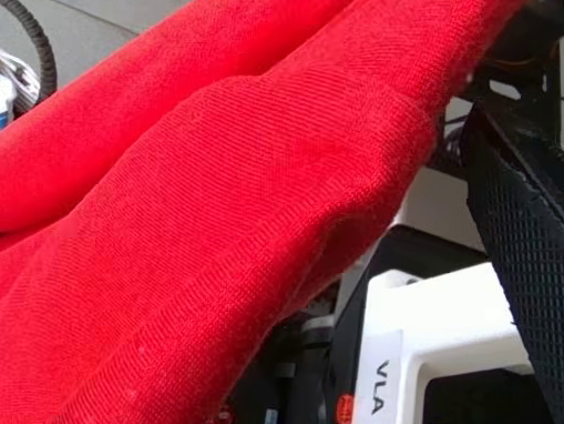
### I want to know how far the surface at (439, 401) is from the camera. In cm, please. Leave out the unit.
53.9

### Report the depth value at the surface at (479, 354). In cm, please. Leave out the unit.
43.9

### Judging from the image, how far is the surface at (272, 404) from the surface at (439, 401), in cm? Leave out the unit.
21.4

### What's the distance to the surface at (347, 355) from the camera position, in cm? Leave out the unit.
54.3

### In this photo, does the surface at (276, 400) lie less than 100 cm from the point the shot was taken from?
Yep.

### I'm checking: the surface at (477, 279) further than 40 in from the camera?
Nope.

